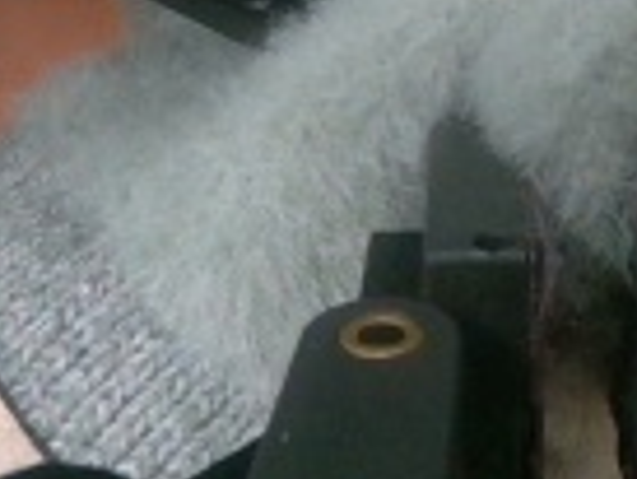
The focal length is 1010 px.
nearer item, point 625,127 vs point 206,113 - point 625,127
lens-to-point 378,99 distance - 0.11 m
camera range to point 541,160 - 0.09 m
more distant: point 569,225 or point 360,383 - point 569,225
